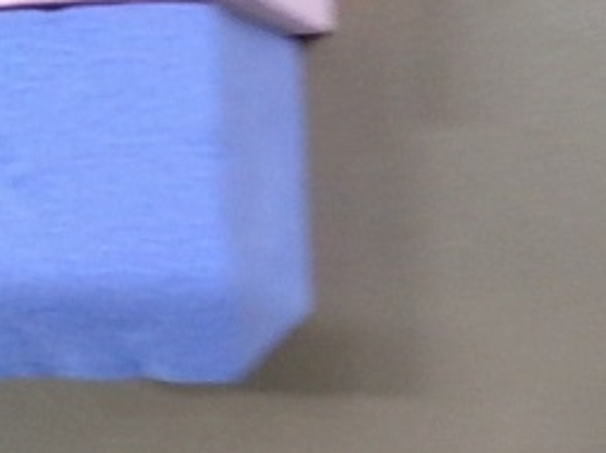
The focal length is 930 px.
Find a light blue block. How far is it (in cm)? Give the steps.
Location: (96, 163)
Opposite edges: (79, 8), (99, 377)
Size in the image = √((99 - 79)² + (377 - 8)²) = 370 px
Physical size ≈ 5.7 cm
Distance = focal length × physical size / size in the image = 930 × 5.7 / 370 = 14.3 cm
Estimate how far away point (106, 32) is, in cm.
13.8
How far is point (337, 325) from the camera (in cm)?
20.2
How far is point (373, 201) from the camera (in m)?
0.197
